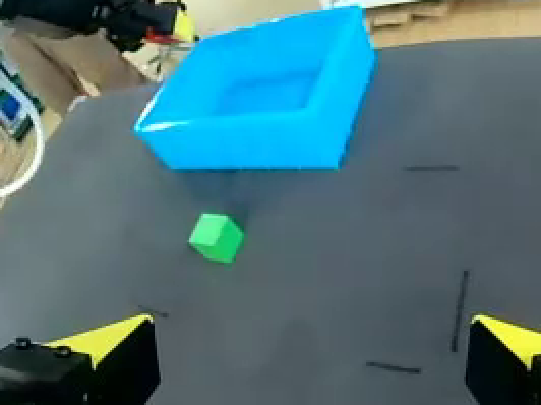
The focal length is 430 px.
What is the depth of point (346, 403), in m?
0.246
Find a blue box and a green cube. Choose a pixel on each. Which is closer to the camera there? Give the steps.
Blue box: at (259, 90), depth: about 51.9 cm
Green cube: at (218, 235), depth: about 34.8 cm
Depths: 34.8 < 51.9
Closer to the camera: green cube
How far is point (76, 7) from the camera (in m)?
0.270
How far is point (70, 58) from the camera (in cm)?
144.5
